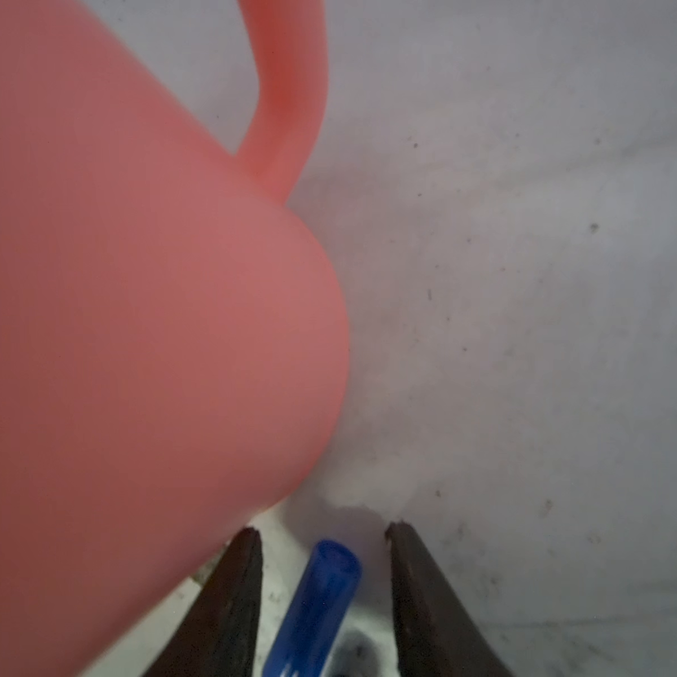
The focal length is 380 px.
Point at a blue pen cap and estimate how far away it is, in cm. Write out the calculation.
Position in the image: (332, 574)
Opposite edges: (290, 605), (339, 626)
Size in the image = √((339 − 290)² + (626 − 605)²) = 53 px
Physical size ≈ 1.3 cm
Distance from the camera = focal length × physical size / size in the image = 380 × 1.3 / 53 = 9.3 cm
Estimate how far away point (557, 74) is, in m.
0.10
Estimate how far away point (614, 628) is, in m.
0.09
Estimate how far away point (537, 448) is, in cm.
9.2
